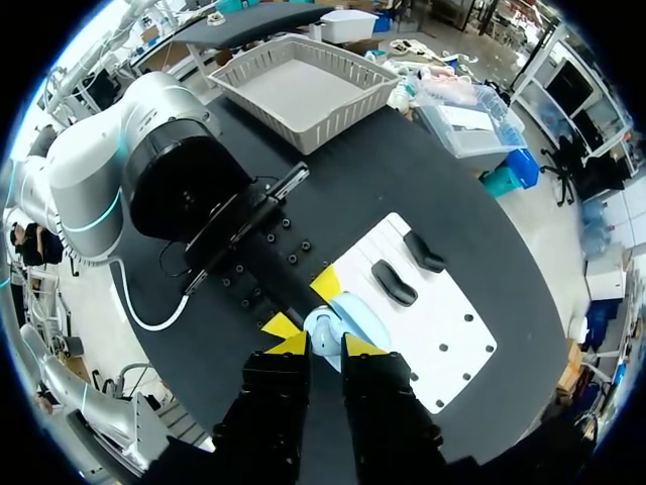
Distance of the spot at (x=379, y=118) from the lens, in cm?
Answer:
approximately 34.1 cm
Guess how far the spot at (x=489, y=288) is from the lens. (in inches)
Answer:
approximately 11.0 in
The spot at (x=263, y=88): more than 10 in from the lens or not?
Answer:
yes
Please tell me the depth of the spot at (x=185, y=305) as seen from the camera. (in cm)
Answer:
approximately 28.7 cm
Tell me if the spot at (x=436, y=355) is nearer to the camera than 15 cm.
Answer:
no
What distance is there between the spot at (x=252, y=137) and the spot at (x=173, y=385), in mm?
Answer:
approximately 493 mm
